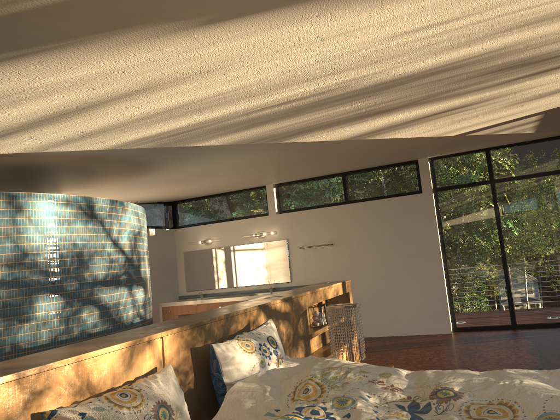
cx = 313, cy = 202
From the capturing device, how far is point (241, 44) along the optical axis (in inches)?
78.5

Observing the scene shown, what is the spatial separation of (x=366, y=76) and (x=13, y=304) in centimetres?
218

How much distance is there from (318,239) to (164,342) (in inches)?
211

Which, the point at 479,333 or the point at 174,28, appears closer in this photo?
the point at 174,28

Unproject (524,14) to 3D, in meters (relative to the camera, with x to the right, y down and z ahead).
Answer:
(1.05, -0.94, 2.41)

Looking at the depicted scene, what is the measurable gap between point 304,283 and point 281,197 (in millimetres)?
1420

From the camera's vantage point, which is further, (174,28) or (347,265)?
(347,265)

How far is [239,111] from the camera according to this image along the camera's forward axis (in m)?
2.69

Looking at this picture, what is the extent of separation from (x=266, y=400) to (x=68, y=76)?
1553mm

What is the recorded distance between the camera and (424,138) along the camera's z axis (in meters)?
4.43

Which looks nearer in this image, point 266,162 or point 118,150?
point 118,150

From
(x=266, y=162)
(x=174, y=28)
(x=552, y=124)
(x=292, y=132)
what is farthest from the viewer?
(x=552, y=124)

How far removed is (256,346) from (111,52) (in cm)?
152

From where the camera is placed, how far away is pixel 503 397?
1918 millimetres

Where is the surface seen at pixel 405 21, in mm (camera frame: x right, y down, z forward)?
(412, -812, 2166)

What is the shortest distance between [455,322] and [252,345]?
16.2 ft

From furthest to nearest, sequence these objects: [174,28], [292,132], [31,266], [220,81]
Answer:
[292,132] → [31,266] → [220,81] → [174,28]

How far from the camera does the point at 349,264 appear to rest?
7.23 meters

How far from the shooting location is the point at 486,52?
2.77 metres

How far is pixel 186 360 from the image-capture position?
7.37ft

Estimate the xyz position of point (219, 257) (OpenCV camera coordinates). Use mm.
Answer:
(-1572, 904, 8008)

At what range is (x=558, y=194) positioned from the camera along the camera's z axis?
6.39 metres

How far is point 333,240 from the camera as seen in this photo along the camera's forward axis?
24.1 ft
